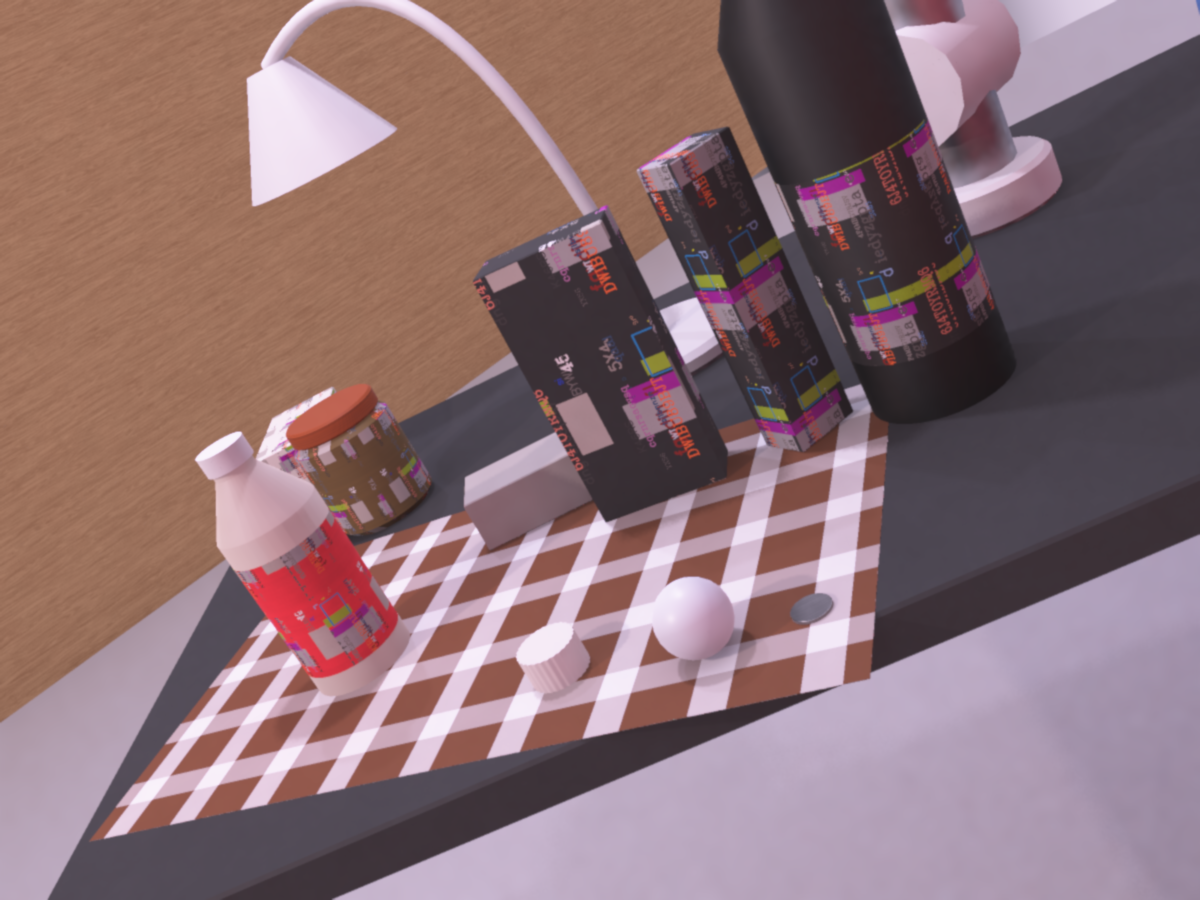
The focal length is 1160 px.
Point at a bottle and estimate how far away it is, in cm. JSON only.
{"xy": [302, 570], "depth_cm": 67.8}
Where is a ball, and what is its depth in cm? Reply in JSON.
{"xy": [693, 618], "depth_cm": 54.3}
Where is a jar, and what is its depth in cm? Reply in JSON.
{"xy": [359, 460], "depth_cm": 89.8}
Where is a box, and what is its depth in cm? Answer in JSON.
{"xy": [523, 491], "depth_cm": 77.9}
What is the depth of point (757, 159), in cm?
519.8
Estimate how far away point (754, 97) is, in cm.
60.8
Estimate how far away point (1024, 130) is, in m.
1.043
